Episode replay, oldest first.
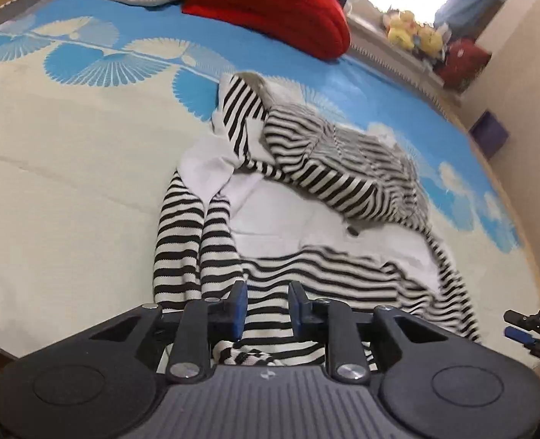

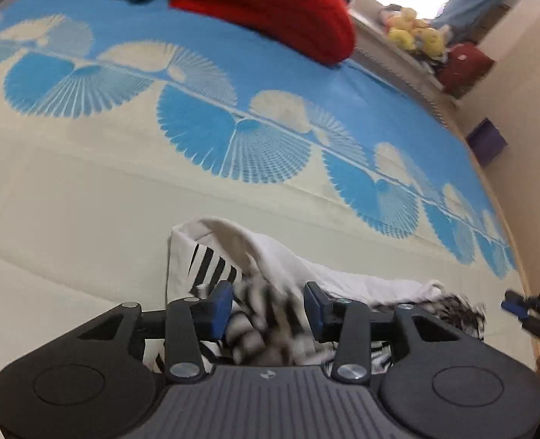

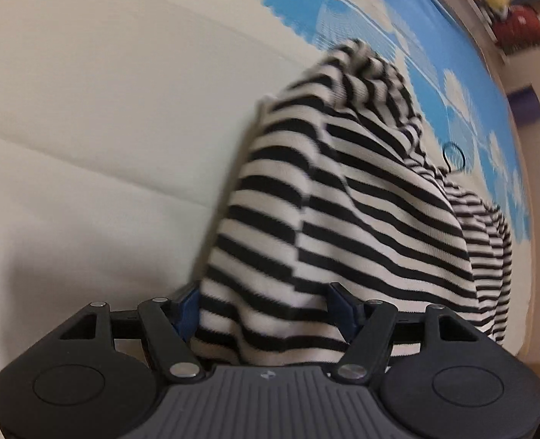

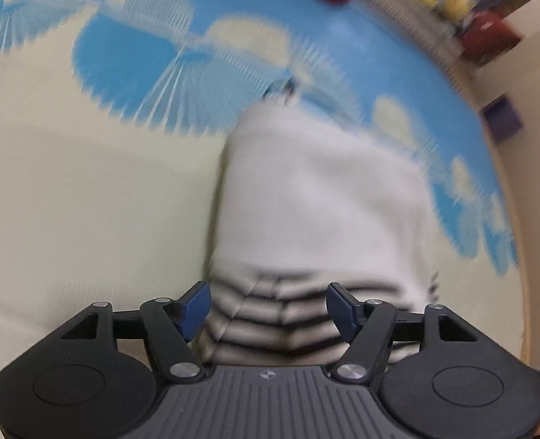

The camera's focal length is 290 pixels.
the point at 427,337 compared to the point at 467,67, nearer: The point at 427,337
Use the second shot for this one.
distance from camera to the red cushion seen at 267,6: 59.5cm
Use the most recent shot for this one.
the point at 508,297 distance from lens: 55.4cm
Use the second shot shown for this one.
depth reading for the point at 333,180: 47.6cm
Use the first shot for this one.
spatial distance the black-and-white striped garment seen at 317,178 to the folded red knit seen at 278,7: 65.7cm
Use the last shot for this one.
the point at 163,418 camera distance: 4.3cm
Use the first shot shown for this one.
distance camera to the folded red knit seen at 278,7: 69.1cm
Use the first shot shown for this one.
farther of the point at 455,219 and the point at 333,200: The point at 455,219
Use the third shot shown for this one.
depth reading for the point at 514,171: 71.8cm
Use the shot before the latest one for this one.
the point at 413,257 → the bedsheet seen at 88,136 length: 21.9cm
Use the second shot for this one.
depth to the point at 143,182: 29.7cm
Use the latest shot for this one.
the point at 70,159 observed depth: 17.6cm
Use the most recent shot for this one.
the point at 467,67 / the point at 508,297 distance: 112.8cm
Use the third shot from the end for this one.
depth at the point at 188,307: 9.7cm
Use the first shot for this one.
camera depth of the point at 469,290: 48.3cm
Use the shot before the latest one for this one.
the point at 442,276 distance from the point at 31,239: 27.0cm
